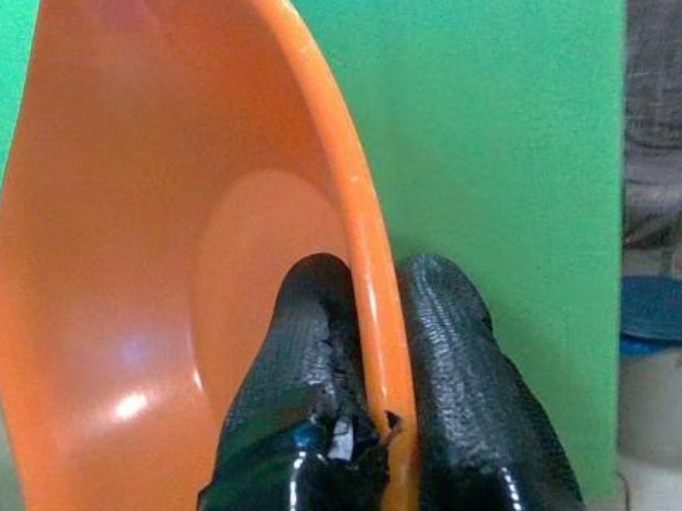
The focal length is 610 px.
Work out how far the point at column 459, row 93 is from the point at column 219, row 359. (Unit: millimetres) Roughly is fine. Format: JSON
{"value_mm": 147}
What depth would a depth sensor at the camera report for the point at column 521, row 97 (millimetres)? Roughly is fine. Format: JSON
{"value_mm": 243}
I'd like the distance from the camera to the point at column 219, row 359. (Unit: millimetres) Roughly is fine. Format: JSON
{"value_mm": 189}
